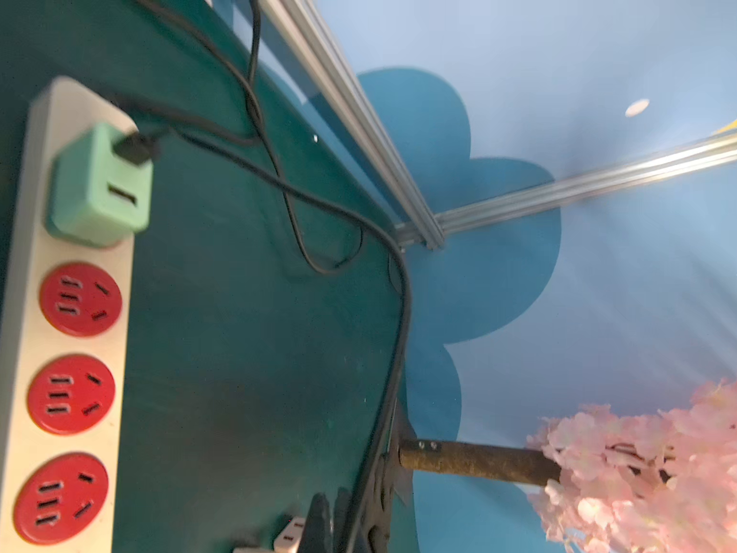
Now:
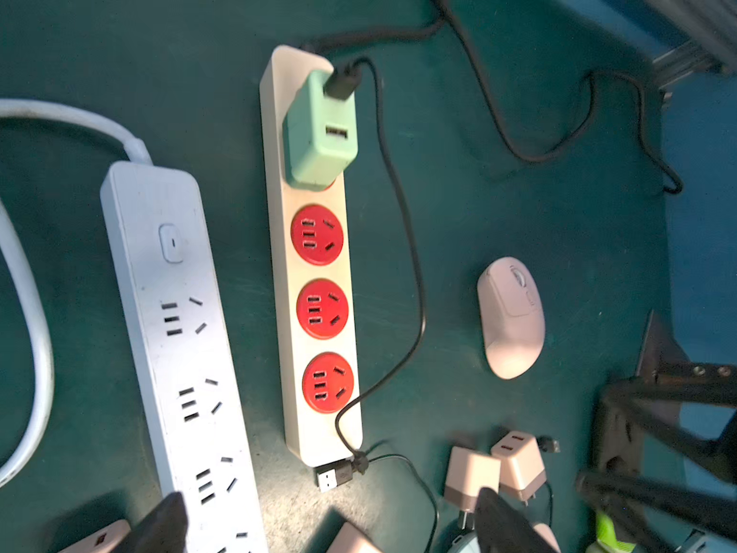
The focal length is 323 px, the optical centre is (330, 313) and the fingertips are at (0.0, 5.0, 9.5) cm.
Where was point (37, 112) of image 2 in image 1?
out of view
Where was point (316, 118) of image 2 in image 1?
[95, 170]
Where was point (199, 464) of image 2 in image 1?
out of view
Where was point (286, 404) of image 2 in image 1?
out of view
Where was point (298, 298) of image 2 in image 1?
[34, 378]
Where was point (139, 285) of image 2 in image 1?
out of view
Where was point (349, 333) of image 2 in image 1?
[111, 426]
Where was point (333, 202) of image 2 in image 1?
[114, 265]
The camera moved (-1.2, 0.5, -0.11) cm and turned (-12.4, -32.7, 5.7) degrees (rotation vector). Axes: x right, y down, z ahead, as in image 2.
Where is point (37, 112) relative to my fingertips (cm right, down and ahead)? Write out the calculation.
Match in image 1: out of view, so can't triangulate
Estimated depth ≈ 16.2 cm
Right of the camera ≈ -14.7 cm
Down from the camera ≈ -9.5 cm
From the fingertips = (right, down, depth) - fingertips = (-14.7, -9.5, 16.2) - (0.0, 5.0, 9.5) = (-14.7, -14.5, 6.7) cm
Would the fingertips close on that exact spot? no
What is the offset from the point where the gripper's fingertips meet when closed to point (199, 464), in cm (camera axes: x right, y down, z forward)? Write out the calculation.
Match in image 1: out of view, so can't triangulate
Estimated depth ≈ 16.6 cm
Right of the camera ≈ -6.7 cm
Down from the camera ≈ 7.2 cm
From the fingertips = (right, down, depth) - fingertips = (-6.7, 7.2, 16.6) - (0.0, 5.0, 9.5) = (-6.7, 2.2, 7.1) cm
Would the fingertips close on that exact spot? no
